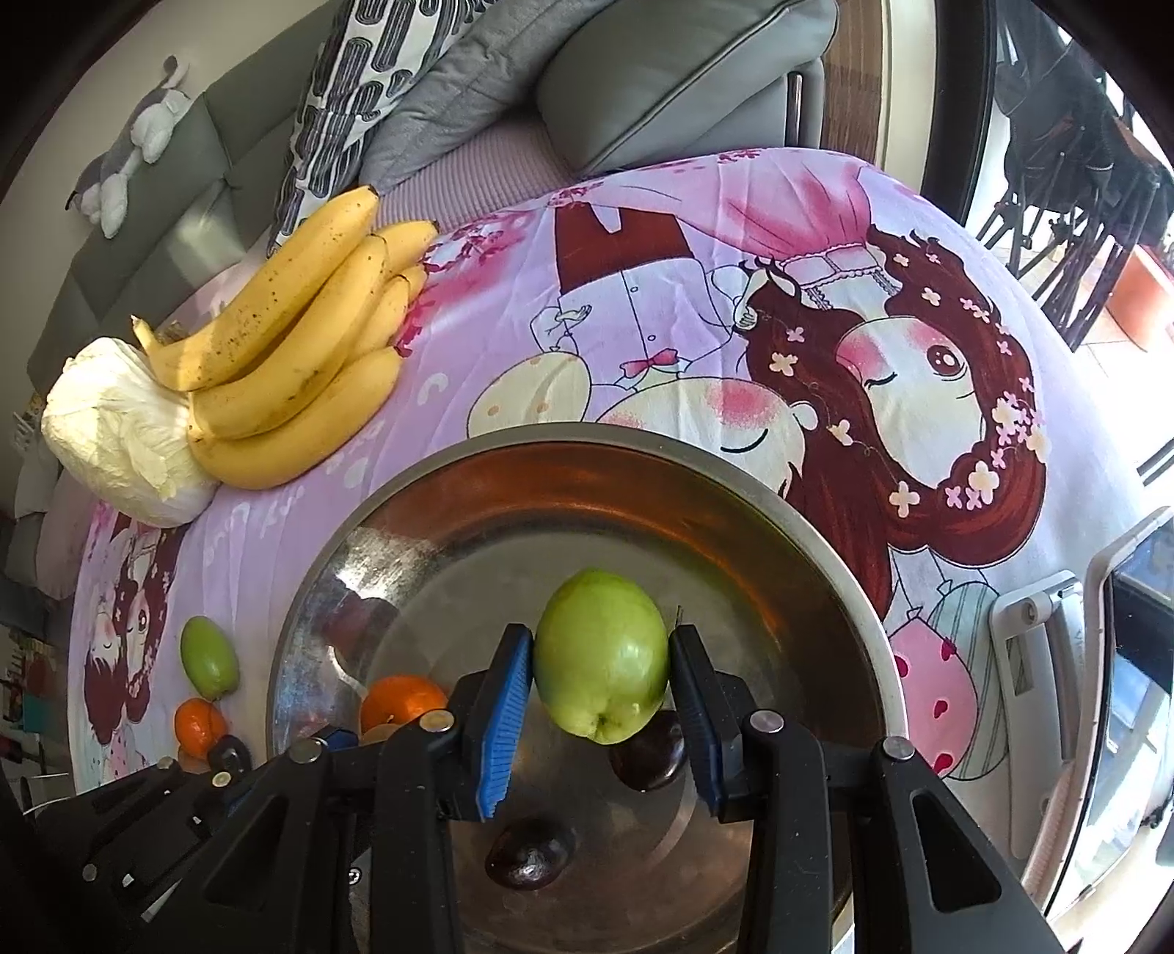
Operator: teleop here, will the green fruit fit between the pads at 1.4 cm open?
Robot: No.
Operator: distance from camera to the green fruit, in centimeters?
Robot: Approximately 10.2 cm.
